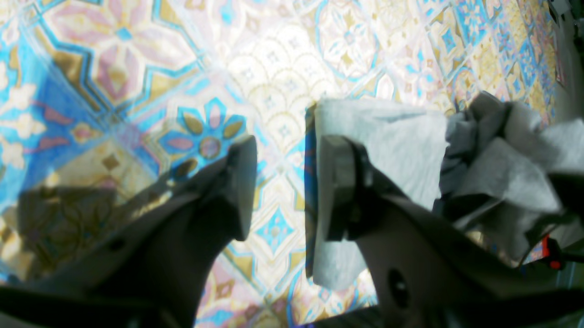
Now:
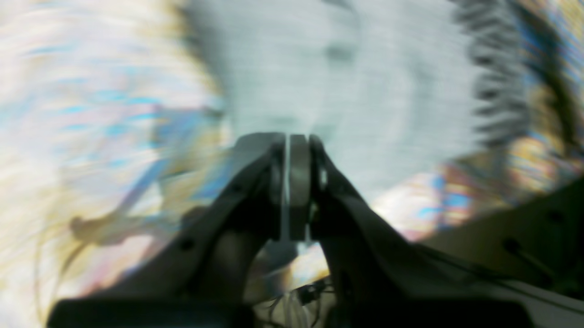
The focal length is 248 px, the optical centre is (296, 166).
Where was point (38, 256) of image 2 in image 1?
hidden
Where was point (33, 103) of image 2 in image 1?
[160, 118]
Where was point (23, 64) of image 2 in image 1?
[164, 83]
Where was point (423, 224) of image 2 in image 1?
hidden
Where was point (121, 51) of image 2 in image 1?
[242, 99]
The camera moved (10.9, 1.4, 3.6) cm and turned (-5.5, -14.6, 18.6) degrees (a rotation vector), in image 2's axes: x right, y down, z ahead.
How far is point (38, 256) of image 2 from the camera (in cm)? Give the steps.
In image 1: hidden, so can't triangulate
Depth ≈ 15.1 cm
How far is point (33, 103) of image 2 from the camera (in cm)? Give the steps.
In image 1: (160, 118)
Lens distortion: too large to triangulate
Depth ≈ 15.4 cm
